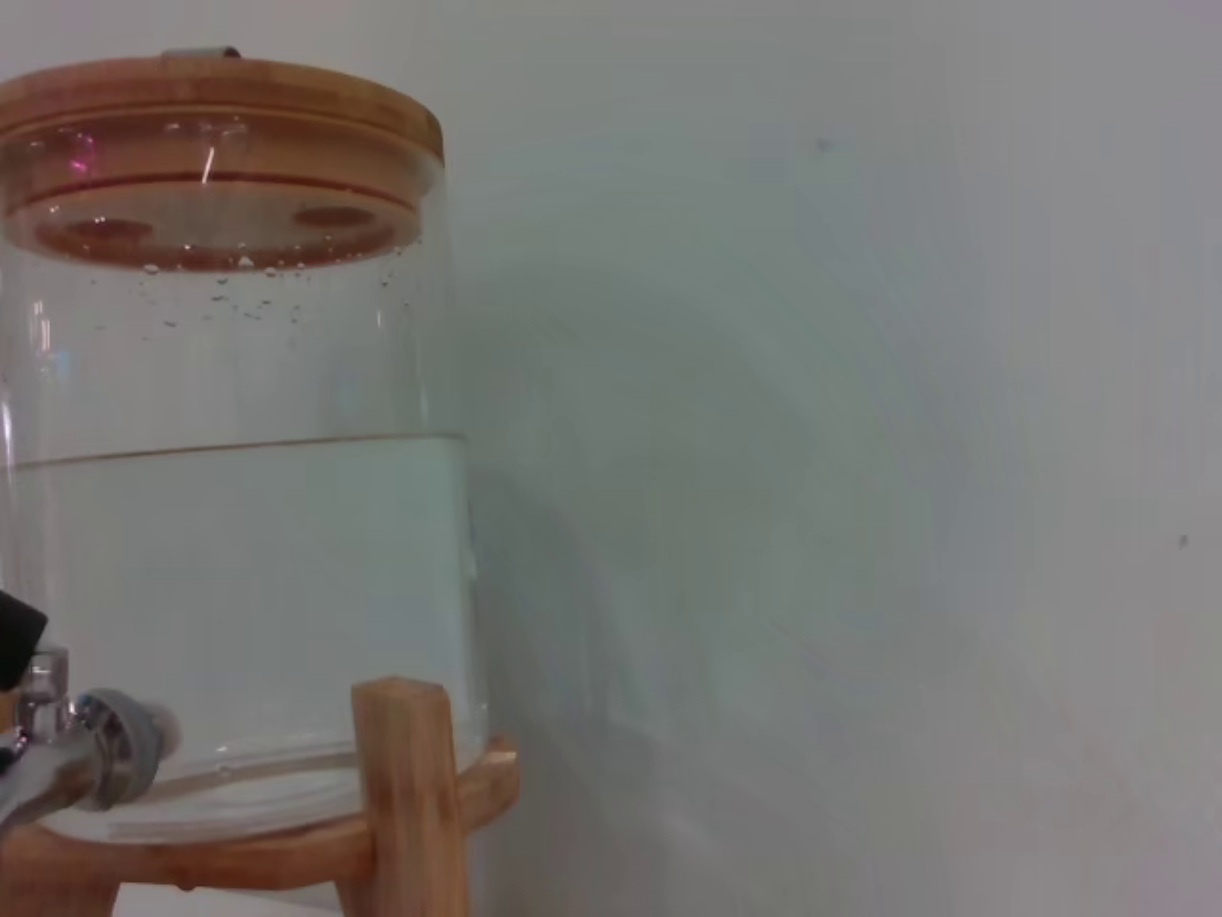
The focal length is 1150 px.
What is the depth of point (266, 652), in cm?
34.7
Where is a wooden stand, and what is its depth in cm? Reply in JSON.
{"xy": [392, 858], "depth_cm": 32.8}
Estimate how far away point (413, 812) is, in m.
0.322
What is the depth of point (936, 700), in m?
0.418
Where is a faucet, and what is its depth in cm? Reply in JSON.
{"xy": [86, 753], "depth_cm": 31.8}
